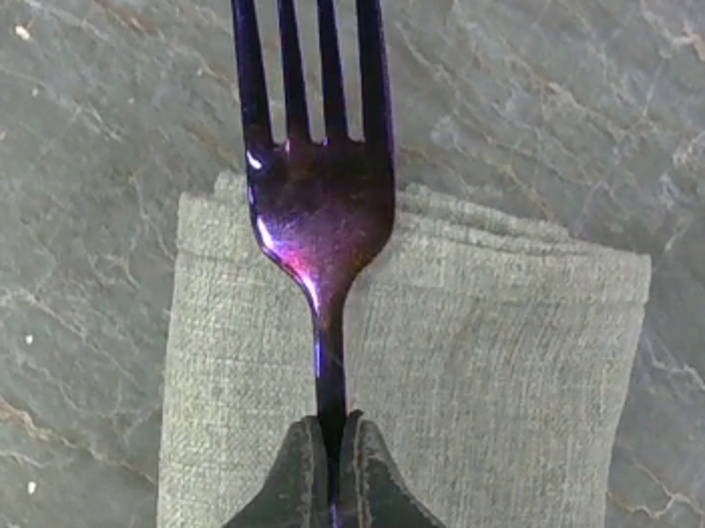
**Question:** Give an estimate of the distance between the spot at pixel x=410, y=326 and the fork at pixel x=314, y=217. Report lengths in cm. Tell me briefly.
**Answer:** 5.8 cm or so.

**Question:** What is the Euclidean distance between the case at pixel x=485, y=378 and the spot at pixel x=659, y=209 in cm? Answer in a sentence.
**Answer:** It comes to 5.9 cm.

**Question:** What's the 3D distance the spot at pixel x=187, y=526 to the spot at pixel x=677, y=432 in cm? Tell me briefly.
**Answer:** Roughly 11.8 cm in a straight line.

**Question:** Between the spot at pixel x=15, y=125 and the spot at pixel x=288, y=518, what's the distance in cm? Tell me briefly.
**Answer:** About 10.8 cm apart.

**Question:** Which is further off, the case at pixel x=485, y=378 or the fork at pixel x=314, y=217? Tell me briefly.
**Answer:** The case, by depth.

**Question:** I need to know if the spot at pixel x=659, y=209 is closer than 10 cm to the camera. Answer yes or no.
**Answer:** No.

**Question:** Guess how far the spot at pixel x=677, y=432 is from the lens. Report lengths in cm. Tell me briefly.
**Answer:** 20.8 cm or so.

